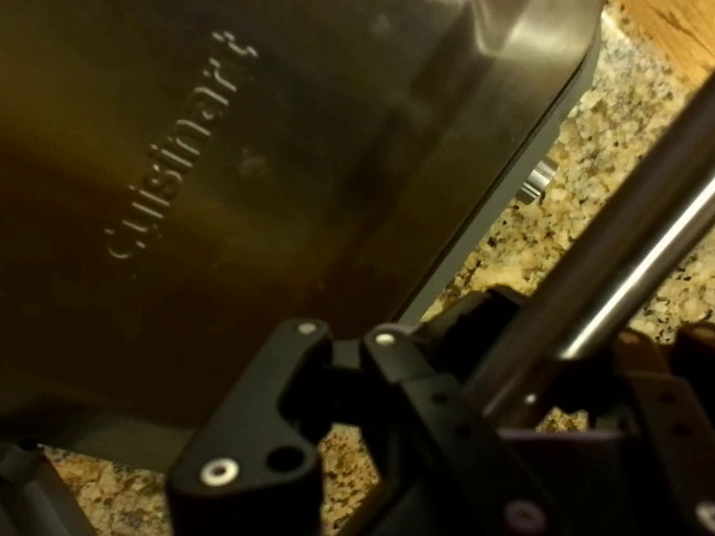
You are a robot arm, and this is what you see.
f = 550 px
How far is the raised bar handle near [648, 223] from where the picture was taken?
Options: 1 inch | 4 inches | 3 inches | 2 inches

4 inches

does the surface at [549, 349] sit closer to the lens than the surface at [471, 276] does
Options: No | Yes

Yes

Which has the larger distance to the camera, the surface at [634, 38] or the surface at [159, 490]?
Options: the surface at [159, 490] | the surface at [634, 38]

the surface at [159, 490]

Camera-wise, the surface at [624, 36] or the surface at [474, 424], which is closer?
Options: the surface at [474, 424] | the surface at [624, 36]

the surface at [474, 424]

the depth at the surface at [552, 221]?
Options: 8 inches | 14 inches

14 inches

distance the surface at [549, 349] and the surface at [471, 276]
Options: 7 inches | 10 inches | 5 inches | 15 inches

10 inches

